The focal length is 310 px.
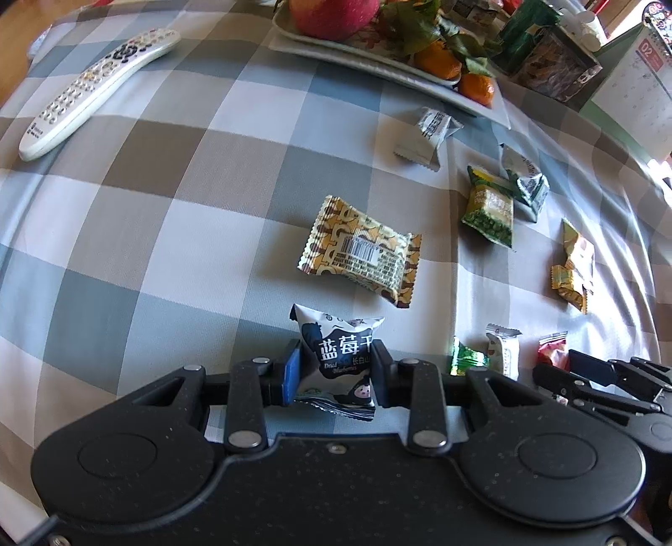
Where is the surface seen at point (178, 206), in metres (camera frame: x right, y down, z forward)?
(-0.101, -0.043, 0.177)

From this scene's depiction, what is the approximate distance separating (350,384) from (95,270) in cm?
16.5

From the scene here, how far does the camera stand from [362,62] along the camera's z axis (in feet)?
0.748

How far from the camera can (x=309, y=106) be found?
0.738ft

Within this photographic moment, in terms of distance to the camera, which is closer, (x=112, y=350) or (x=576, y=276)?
(x=112, y=350)

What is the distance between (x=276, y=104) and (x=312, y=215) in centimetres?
10.3

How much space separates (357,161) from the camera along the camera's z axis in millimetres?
218

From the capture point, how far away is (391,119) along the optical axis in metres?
0.241

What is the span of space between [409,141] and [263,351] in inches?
7.20

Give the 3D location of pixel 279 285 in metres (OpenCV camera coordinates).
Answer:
(-0.034, 0.007, 0.178)

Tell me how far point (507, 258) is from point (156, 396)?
0.247 metres

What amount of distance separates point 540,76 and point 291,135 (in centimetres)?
33.5

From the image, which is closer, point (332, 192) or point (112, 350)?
point (112, 350)

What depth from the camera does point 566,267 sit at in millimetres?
232

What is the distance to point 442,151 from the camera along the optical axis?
242mm

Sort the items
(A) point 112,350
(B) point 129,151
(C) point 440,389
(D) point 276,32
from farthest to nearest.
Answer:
(D) point 276,32, (B) point 129,151, (A) point 112,350, (C) point 440,389

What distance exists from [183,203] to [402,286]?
0.146 m

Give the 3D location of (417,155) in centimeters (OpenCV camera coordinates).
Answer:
(6.0, -8.9, 22.0)

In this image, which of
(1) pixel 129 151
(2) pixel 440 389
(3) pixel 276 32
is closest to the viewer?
(2) pixel 440 389

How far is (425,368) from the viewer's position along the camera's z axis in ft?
0.312

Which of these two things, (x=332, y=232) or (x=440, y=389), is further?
(x=332, y=232)

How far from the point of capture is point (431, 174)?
231 mm

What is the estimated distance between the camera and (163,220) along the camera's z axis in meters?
0.172
